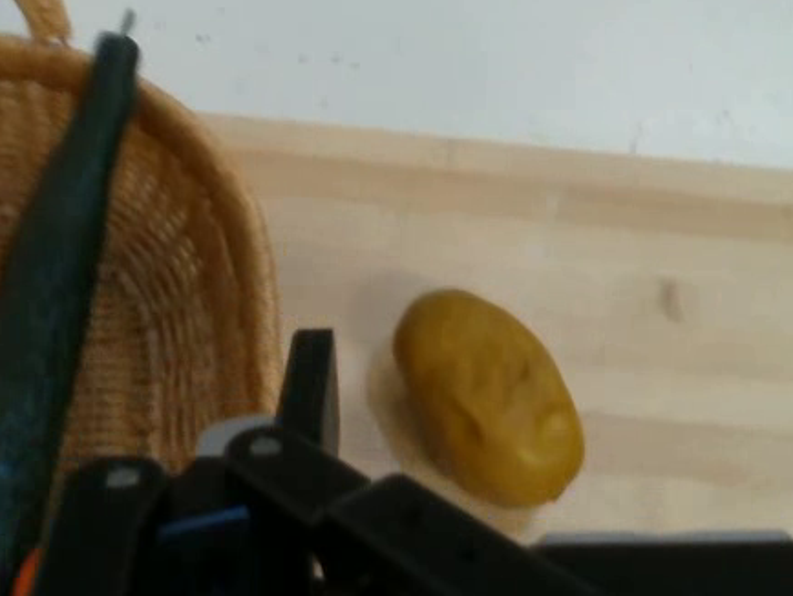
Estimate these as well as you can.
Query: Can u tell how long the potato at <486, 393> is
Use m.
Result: 0.087 metres
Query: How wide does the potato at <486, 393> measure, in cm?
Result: 5.9 centimetres
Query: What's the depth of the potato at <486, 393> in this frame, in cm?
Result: 40.6 centimetres
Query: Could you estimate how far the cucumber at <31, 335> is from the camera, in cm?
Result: 39.1 centimetres
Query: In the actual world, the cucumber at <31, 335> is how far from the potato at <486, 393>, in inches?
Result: 6.5 inches
